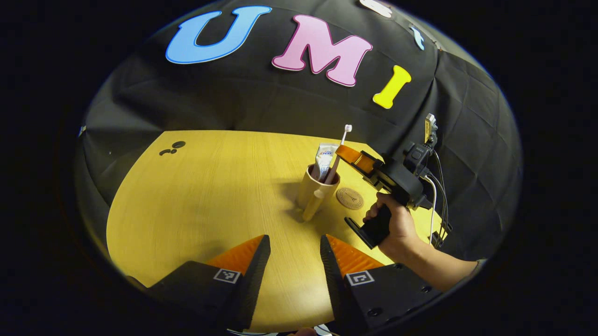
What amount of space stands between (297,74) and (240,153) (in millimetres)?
375

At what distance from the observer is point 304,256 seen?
0.814 feet

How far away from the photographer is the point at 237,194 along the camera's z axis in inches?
12.99

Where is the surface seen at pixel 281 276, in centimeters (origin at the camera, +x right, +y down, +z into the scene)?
(-2.8, 21.0, 20.5)

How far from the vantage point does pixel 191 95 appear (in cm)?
35.8

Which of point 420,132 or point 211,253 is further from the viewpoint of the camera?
point 420,132

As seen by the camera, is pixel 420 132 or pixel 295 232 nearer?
pixel 295 232

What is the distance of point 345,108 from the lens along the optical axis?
0.591 m

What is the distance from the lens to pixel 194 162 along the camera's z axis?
370 mm

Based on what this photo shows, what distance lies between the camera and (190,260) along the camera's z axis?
17.1 cm

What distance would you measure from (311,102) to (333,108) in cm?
11.0

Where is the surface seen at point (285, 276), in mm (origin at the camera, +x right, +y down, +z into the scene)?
(-22, 212, 205)

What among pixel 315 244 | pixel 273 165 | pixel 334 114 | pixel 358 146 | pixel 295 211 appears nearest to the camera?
pixel 315 244

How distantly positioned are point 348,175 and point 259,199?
0.335 meters

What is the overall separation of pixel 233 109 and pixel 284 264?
569 millimetres

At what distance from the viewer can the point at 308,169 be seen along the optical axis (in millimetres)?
327

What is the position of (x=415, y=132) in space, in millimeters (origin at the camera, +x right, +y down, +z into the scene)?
(781, -297, 733)

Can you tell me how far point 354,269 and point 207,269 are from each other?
0.317 ft

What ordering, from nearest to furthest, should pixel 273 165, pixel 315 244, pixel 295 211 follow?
pixel 315 244
pixel 295 211
pixel 273 165

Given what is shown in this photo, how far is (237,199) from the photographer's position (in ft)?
1.047

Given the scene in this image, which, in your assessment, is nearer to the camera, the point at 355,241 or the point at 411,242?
the point at 411,242

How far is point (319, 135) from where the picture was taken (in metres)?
0.694

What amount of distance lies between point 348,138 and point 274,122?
408 millimetres
